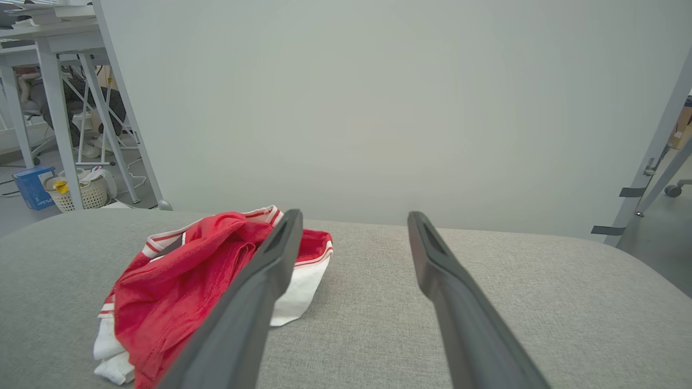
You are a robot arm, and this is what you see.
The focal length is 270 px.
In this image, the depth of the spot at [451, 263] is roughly 8.1 cm.
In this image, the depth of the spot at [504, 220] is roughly 56.2 cm.
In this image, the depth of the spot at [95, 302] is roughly 27.2 cm.
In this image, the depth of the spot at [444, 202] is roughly 57.3 cm.
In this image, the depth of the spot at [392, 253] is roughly 34.8 cm.
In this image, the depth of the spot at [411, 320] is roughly 25.3 cm.
